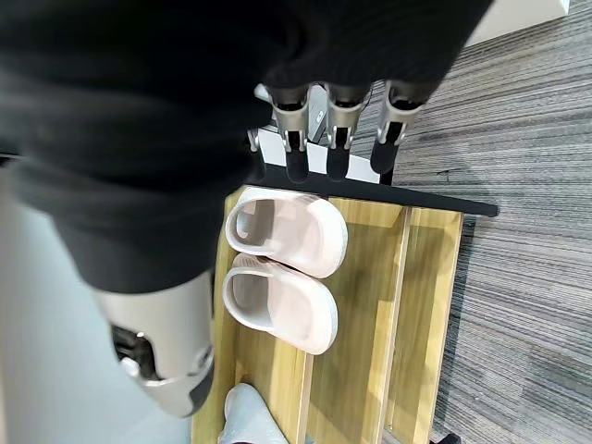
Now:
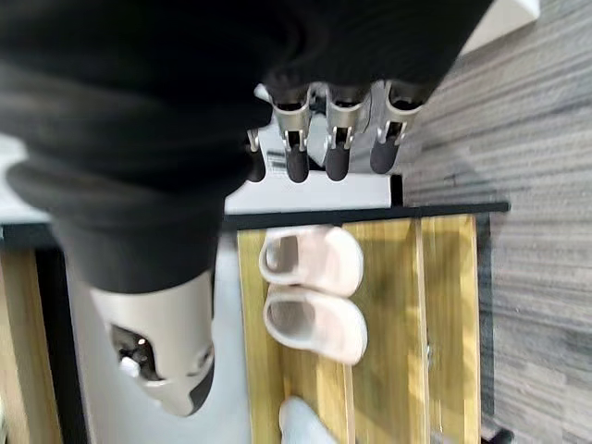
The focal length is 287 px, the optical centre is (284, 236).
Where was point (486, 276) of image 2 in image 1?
[461, 279]
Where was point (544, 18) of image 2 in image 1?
[573, 15]
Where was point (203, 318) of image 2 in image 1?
on the gripper
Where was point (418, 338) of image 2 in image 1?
[387, 334]
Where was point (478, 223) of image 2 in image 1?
[465, 223]
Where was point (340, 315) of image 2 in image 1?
[311, 299]
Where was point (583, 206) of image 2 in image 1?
[574, 221]
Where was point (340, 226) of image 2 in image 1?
[326, 198]
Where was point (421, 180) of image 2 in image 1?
[413, 172]
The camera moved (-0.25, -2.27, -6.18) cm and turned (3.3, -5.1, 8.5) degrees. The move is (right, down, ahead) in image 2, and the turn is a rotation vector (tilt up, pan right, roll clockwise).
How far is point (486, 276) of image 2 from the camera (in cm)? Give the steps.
Match in image 1: (461, 279)
Lens distortion: small
With the camera's turn undone = (461, 279) rotated by (-3.3, 5.1, -8.5) degrees = (506, 269)
Shift in x = 506 - 486 = 20 px
Pixels from centre = 506 - 284 = 222 px
Depth = (focal length × move right - pixels from centre × move ahead) / shift = (287 × (-0.25) - 222 × (-6.18)) / 20 = (-71.75 - (-1371.96)) / 20 = 1300.21 / 20 = 65.0 cm
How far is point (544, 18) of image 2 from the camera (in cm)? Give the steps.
Match in image 1: (573, 15)
Lens distortion: too large to triangulate
Depth ≈ 52.5 cm
